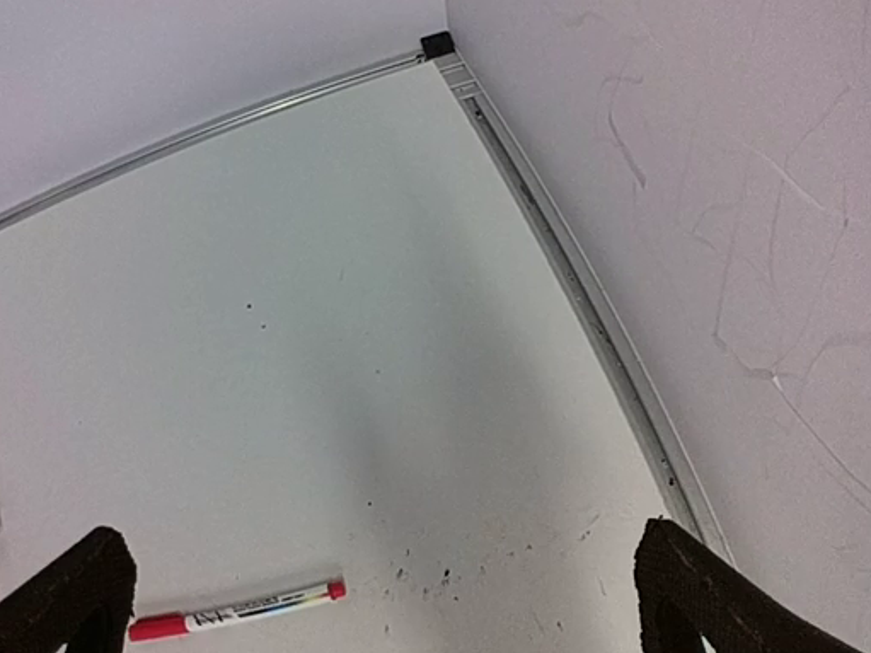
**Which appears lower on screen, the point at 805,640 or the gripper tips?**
the point at 805,640

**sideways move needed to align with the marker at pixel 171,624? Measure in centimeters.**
left by 13.2 cm

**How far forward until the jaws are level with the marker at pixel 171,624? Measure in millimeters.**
106 mm

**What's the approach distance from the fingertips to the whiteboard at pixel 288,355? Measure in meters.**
0.260 m

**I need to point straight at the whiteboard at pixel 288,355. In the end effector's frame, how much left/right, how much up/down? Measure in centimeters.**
left by 6.7 cm and down by 13.8 cm

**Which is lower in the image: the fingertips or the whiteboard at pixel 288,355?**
the fingertips

